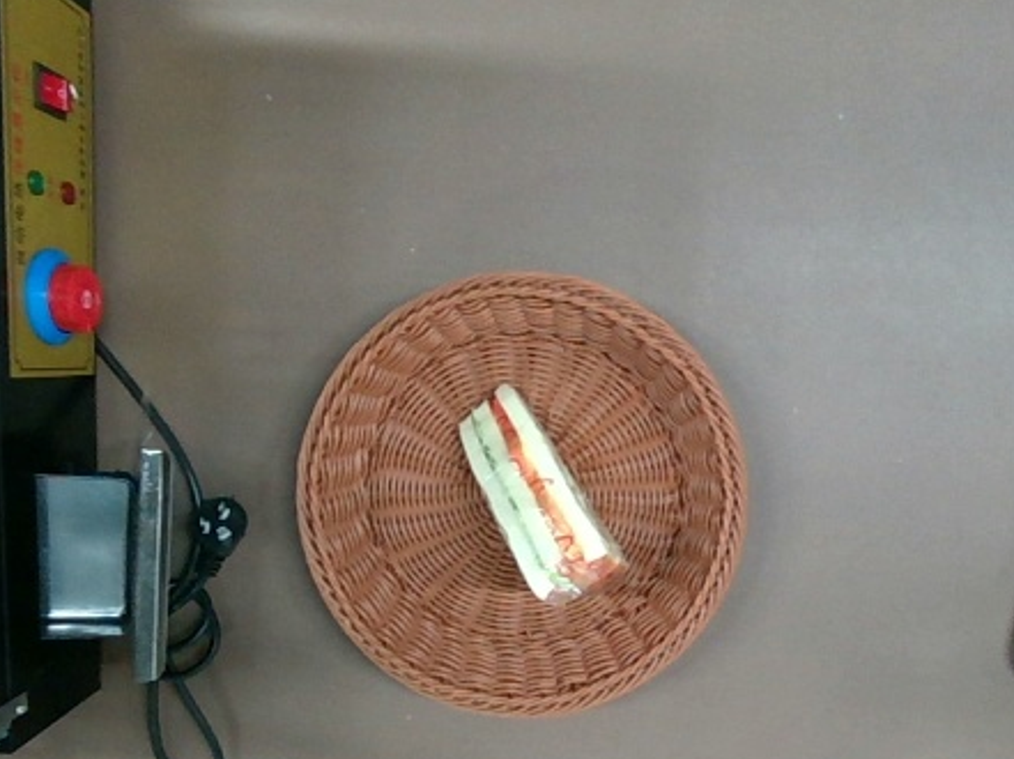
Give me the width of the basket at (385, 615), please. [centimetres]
29.4
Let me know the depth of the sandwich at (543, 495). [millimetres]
531
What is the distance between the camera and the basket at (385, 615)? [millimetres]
611
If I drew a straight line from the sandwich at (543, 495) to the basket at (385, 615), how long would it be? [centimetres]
15.7
